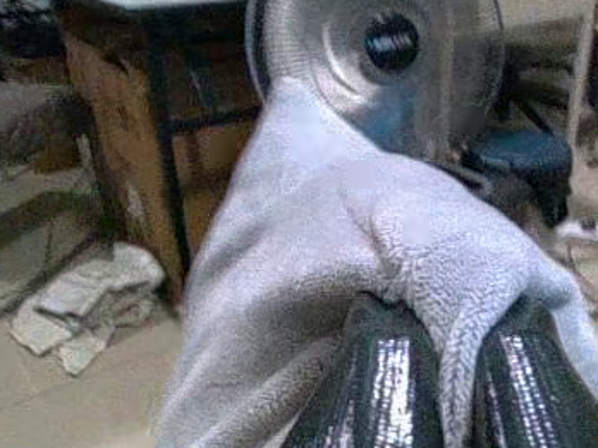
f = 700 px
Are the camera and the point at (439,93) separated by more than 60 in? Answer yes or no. no
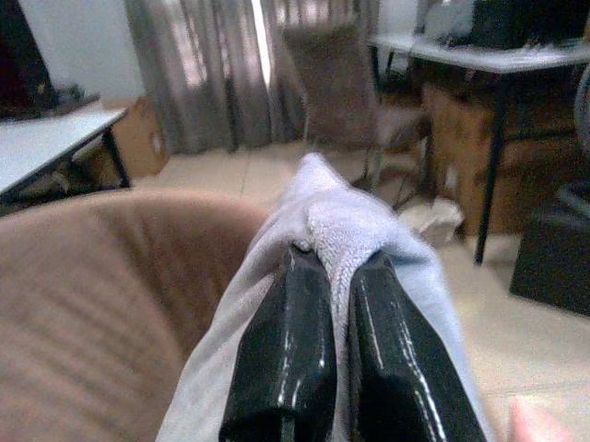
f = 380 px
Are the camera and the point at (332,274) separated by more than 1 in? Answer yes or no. yes
